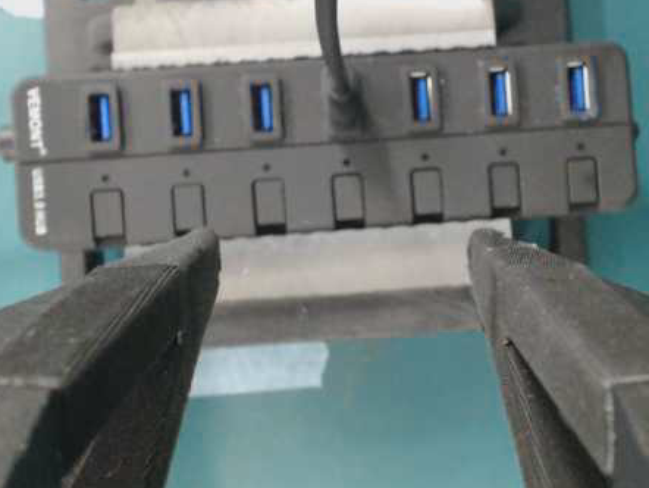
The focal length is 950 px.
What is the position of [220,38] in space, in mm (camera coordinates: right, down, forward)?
(-27, -54, 251)

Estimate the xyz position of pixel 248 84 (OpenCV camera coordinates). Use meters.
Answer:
(-0.019, -0.041, 0.247)

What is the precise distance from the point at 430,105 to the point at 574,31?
82mm

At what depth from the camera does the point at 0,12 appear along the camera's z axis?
307mm

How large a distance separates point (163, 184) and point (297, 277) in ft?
0.138

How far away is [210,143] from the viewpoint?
0.816ft

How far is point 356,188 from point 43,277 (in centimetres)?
11.7

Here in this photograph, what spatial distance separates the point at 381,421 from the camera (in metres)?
0.304

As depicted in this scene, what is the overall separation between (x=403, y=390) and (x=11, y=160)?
0.137 m

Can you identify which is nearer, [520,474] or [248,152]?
[248,152]

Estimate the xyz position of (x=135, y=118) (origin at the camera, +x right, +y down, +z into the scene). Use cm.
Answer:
(-4.9, -3.3, 24.9)

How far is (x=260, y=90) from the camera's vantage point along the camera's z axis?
249 mm

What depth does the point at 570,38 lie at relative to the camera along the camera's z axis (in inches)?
11.73

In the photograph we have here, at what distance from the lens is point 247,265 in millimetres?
249

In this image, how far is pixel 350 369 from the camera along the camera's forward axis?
0.304m

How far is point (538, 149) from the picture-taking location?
9.78 inches

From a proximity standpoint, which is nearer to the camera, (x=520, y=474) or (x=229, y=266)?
(x=229, y=266)

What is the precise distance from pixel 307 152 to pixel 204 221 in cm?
3.2

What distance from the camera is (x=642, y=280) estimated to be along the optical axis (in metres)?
0.301

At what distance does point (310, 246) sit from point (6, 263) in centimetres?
11.4

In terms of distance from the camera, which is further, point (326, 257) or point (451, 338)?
point (451, 338)
